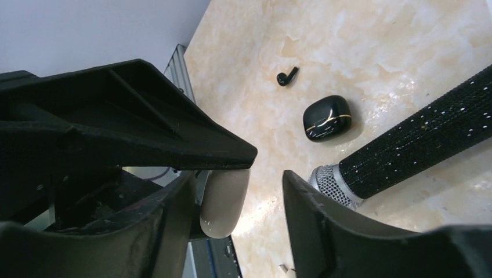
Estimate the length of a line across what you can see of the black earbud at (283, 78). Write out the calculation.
Actual size ≈ 2.6 cm
Opposite edges: (277, 81), (295, 74)
Size in pixels = √((295 − 277)² + (81 − 74)²) = 19 px
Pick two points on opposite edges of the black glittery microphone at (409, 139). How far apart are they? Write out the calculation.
Actual size ≈ 3.7 cm
Opposite edges: (400, 123), (426, 168)
Size in pixels = √((426 − 400)² + (168 − 123)²) = 52 px
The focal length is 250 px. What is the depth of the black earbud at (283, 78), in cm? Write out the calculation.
Distance from the camera = focal length × actual size ÷ size in pixels = 250 × 2.6 ÷ 19 = 34.2 cm
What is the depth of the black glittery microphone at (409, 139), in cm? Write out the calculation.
Distance from the camera = focal length × actual size ÷ size in pixels = 250 × 3.7 ÷ 52 = 17.8 cm
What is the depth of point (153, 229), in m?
0.077
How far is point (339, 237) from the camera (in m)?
0.065
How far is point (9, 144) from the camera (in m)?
0.071
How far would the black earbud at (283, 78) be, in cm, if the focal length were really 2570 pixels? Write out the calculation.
Distance from the camera = focal length × actual size ÷ size in pixels = 2570 × 2.6 ÷ 19 = 351.7 cm
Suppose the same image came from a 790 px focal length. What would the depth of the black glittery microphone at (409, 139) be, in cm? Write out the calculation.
Distance from the camera = focal length × actual size ÷ size in pixels = 790 × 3.7 ÷ 52 = 56.2 cm
